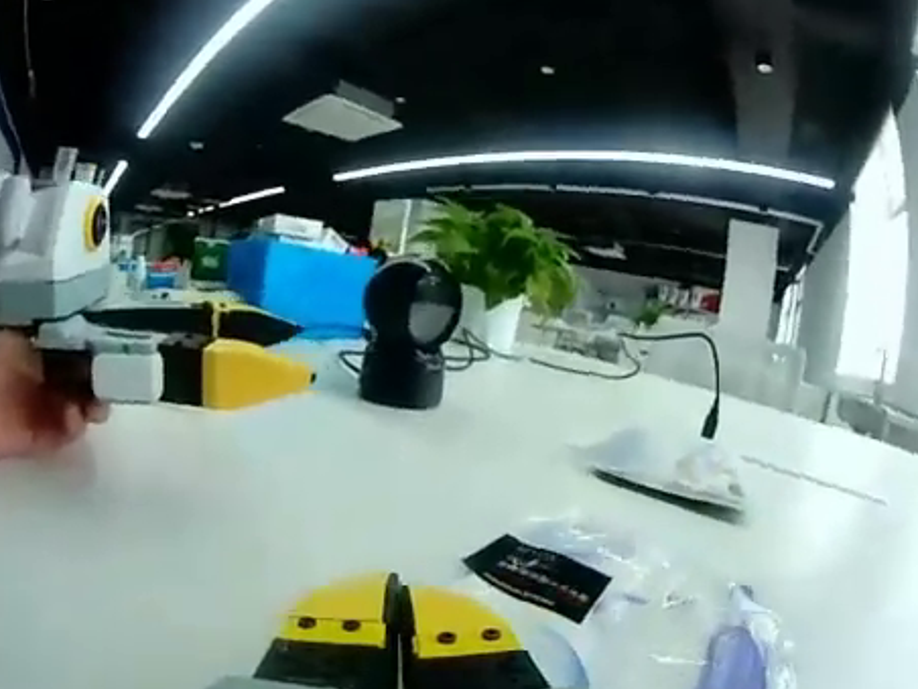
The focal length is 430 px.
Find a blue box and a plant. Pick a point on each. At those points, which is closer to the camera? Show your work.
Blue box: at (305, 285), depth ≈ 65.5 cm
Plant: at (496, 251), depth ≈ 81.5 cm
Compare the depths: 65.5 < 81.5
Answer: blue box
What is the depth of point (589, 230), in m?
5.06
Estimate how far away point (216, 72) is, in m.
2.94
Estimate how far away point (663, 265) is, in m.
4.77
